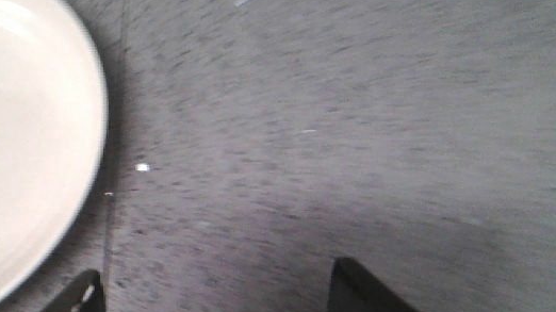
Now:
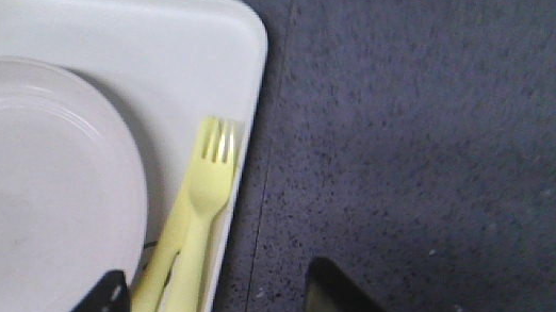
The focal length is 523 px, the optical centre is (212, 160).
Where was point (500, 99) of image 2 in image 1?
out of view
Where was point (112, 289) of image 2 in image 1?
on the gripper
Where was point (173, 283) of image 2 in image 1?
out of view
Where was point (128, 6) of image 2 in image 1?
out of view
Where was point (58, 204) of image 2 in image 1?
out of view
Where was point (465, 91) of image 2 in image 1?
out of view
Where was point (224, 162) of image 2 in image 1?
out of view
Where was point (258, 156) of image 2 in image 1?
out of view
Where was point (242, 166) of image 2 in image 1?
out of view
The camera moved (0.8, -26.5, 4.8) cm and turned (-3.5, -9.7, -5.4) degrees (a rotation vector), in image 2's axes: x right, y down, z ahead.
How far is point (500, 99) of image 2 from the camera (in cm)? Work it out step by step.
Same point in image 1: out of view, so can't triangulate
Estimated depth ≈ 28.4 cm
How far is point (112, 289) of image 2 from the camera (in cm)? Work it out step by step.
Same point in image 1: it moves with the camera, so can't triangulate
Estimated depth ≈ 10.1 cm
